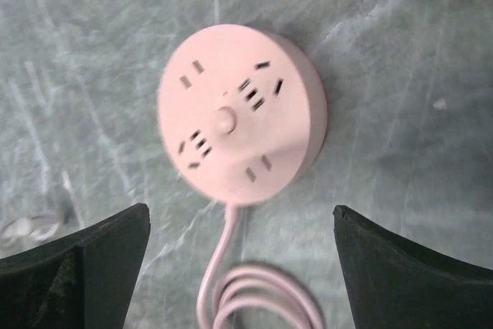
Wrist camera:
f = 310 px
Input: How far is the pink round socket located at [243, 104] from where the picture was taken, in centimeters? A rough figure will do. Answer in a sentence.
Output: Relative to the camera, the pink round socket located at [243, 104] sits at a depth of 17 centimeters.
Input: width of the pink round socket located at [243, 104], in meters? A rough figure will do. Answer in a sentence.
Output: Measured across, the pink round socket located at [243, 104] comes to 0.10 meters.
